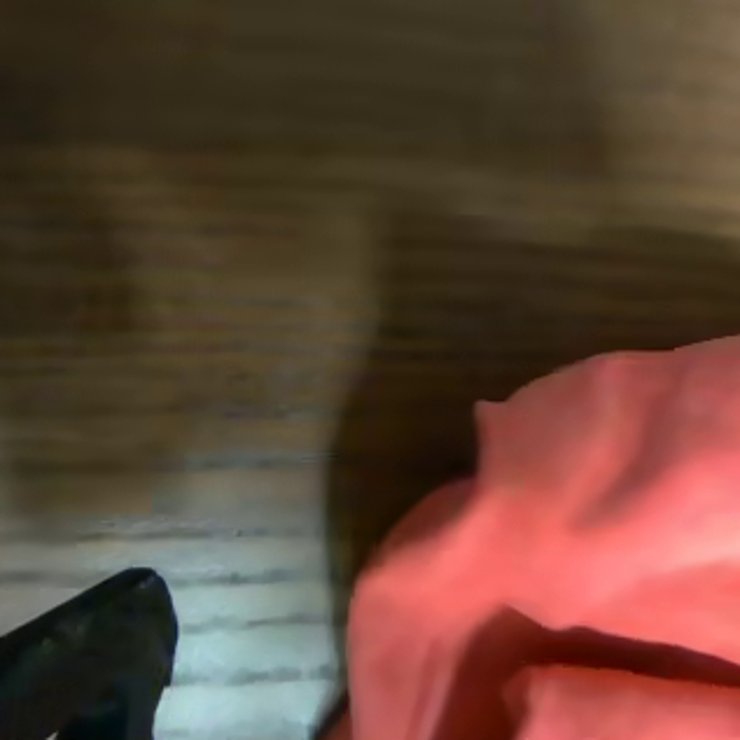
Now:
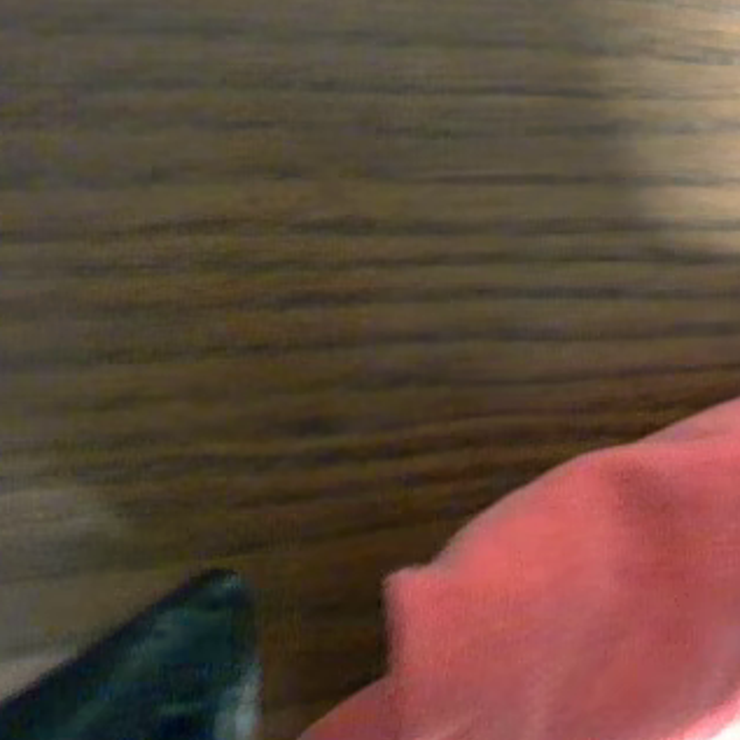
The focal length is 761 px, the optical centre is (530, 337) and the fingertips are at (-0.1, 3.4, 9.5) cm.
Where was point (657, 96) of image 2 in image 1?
[653, 118]
